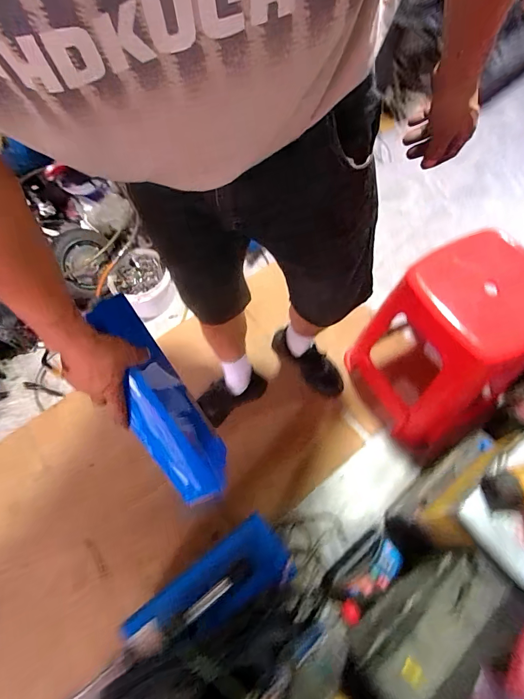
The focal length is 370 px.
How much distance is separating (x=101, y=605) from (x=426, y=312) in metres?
1.07

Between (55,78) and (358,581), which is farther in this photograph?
(358,581)

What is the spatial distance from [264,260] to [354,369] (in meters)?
0.56

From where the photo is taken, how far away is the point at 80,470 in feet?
3.58

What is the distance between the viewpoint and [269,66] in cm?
25.2

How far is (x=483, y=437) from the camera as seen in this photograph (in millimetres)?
939

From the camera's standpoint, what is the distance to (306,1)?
22.0cm

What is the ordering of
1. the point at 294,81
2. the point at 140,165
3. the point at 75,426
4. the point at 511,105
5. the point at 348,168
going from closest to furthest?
the point at 294,81, the point at 140,165, the point at 348,168, the point at 75,426, the point at 511,105

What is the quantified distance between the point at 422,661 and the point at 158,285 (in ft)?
3.88

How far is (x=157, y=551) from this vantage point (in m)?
1.00

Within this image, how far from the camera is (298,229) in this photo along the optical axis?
583 mm

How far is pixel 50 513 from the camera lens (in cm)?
102.6

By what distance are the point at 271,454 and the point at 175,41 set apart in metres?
1.11

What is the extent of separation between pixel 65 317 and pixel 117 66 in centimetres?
28.5

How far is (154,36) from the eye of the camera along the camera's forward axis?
22.1 cm

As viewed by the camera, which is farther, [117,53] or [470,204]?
[470,204]

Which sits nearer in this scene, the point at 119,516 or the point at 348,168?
the point at 348,168

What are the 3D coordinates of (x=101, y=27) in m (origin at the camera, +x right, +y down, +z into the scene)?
(-0.088, -0.176, 0.206)

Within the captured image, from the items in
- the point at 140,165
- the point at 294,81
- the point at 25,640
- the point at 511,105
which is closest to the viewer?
the point at 294,81

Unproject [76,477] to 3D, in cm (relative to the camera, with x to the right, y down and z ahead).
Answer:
(-55.0, 38.3, 108.2)

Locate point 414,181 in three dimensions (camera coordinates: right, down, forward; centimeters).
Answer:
(65.9, -72.1, 161.5)

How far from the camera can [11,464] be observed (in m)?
1.09

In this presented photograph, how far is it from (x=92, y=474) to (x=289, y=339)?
2.349 feet
